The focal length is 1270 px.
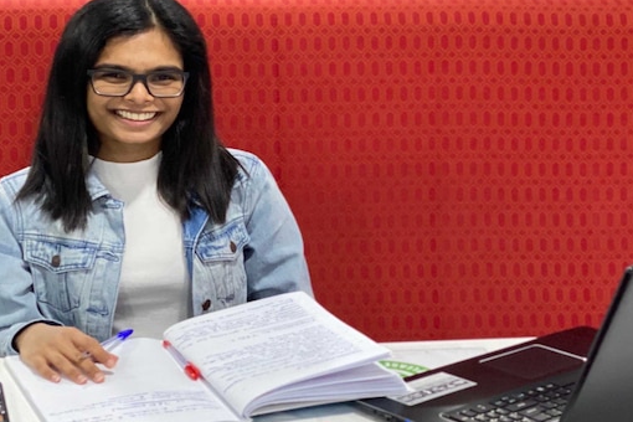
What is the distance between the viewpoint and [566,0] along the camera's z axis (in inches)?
92.7

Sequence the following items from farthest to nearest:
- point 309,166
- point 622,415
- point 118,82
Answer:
point 309,166
point 118,82
point 622,415

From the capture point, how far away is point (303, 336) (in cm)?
160

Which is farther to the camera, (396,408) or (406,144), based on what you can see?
(406,144)

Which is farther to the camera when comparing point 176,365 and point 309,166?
point 309,166

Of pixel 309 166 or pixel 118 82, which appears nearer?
pixel 118 82

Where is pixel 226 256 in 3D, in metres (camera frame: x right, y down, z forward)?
(-0.14, 0.07, 2.02)

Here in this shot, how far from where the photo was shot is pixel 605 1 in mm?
2364

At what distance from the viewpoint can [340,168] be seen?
2301 millimetres

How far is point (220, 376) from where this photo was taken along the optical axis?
152 cm

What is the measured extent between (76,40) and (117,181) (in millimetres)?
232

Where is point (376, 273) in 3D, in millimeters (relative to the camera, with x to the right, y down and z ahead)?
(111, 115, 2346)

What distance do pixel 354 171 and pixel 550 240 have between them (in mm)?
395

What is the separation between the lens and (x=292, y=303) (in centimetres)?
170

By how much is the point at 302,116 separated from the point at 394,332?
45cm

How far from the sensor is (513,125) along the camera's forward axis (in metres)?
2.34

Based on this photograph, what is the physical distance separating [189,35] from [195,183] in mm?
233

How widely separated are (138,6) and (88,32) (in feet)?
0.29

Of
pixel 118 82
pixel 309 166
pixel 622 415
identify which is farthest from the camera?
pixel 309 166

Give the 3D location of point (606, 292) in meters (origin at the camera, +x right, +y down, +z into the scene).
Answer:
(0.54, 0.15, 2.41)

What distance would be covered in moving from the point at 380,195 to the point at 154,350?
0.79 m

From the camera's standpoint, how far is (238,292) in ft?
6.75

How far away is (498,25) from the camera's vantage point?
90.9 inches
